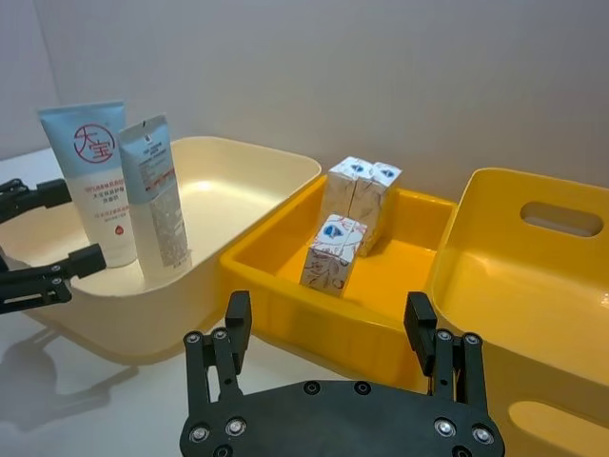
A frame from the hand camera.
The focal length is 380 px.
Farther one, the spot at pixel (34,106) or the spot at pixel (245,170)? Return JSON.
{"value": "spot at pixel (34,106)"}
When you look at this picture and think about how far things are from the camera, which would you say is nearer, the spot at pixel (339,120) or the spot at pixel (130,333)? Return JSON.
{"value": "spot at pixel (130,333)"}
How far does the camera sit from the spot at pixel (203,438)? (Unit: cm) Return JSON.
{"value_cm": 10.7}
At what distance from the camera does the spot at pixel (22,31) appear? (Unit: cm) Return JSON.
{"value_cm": 65.3}
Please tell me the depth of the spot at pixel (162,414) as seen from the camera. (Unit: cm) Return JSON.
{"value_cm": 27.6}
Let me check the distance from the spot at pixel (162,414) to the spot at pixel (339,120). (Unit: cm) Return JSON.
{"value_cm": 38.7}
